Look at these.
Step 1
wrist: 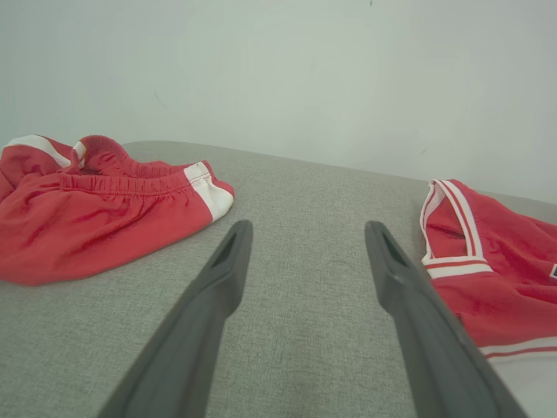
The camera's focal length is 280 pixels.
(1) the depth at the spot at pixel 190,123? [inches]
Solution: 25.1 inches
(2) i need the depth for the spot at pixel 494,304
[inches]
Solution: 7.1 inches
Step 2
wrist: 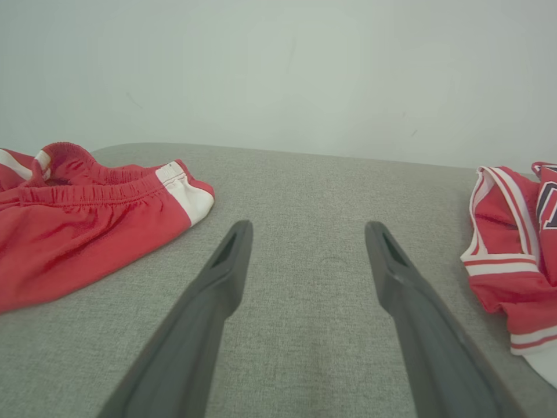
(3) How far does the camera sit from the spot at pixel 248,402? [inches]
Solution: 5.9 inches
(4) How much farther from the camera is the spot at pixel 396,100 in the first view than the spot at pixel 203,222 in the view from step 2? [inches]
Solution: 11.4 inches
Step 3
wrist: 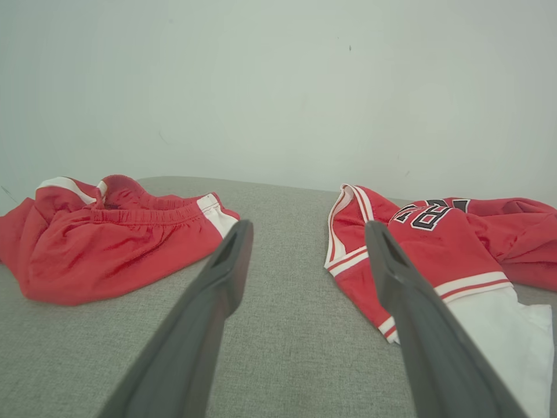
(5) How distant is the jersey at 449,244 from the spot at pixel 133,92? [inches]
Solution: 26.9 inches
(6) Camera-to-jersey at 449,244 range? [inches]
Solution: 11.3 inches
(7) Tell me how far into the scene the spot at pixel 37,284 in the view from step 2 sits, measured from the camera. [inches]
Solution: 7.8 inches
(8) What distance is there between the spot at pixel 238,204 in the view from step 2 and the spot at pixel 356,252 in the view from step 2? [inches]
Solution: 5.1 inches
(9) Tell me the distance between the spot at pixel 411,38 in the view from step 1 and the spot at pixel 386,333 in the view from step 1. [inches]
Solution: 21.3 inches
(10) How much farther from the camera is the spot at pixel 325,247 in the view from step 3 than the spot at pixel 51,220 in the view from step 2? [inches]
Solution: 4.2 inches
